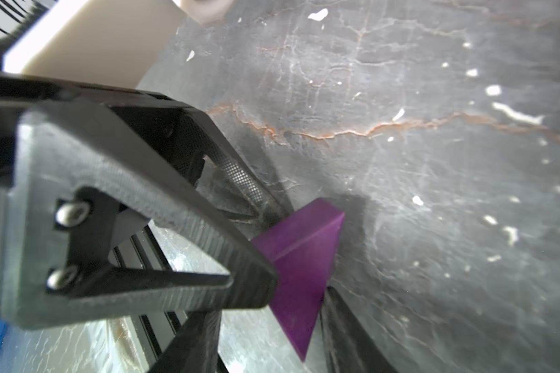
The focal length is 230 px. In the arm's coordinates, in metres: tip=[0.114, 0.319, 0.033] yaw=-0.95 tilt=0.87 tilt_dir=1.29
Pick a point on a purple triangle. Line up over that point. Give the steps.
Purple triangle: pixel (302, 275)
Going straight down, the gripper lands at: (272, 297)
Offset right in the picture: about 0.014 m
Offset up in the picture: about 0.010 m
Picture right, in the arm's axes = (cos(yaw), sin(yaw)) = (cos(-0.95), sin(-0.95)) = (0.582, -0.813)
Picture up, in the arm's axes = (-sin(yaw), cos(yaw)) = (0.813, 0.582)
Move = offset right * picture right + offset up * picture up = 0.014 * (0.582, -0.813) + 0.010 * (0.813, 0.582) = (0.016, -0.006) m
Target = tip + move = (0.114, 0.319) + (0.016, -0.006) = (0.130, 0.313) m
Length of the move = sqrt(0.016^2 + (-0.006)^2) = 0.017 m
Lined up already (within 0.02 m)? 0.017 < 0.02, so yes
